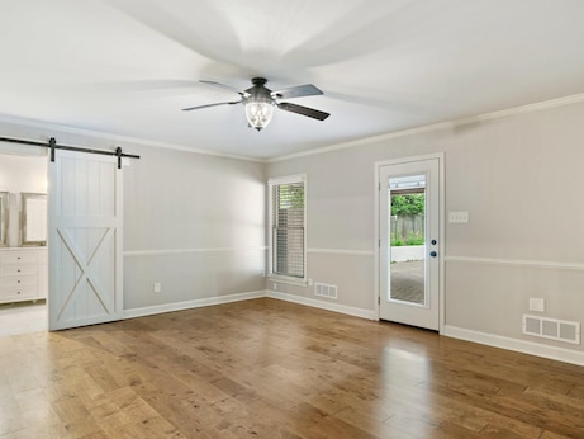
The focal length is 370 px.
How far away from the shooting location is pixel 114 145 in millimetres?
5156

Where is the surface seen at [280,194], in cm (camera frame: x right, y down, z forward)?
(-21, -45, 678)

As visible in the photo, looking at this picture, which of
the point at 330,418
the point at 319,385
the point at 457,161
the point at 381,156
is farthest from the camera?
the point at 381,156

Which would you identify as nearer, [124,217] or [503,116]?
[503,116]

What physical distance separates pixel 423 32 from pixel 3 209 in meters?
6.89

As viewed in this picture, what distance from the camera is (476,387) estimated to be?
9.76ft

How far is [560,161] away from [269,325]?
12.3 ft

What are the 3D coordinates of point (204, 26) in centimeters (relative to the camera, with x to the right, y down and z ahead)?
(-55, -120, 232)

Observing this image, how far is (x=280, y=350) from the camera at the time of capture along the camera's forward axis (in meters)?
3.86

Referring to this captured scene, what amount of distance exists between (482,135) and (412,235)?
4.72 feet

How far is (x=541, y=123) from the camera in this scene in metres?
3.81

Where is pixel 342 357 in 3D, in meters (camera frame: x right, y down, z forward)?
(0.51, 1.39, 3.67)

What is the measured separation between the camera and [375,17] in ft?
7.32

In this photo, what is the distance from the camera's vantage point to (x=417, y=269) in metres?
4.77

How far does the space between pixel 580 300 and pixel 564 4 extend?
272 centimetres

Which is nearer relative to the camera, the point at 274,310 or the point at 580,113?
the point at 580,113

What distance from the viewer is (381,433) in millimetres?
2304

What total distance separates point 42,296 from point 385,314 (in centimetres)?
587

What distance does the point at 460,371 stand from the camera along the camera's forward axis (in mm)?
3322

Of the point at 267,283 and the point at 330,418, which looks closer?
the point at 330,418

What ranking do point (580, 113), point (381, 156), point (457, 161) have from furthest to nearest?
point (381, 156) → point (457, 161) → point (580, 113)

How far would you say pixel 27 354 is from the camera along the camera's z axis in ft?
12.2

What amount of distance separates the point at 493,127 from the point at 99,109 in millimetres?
4345
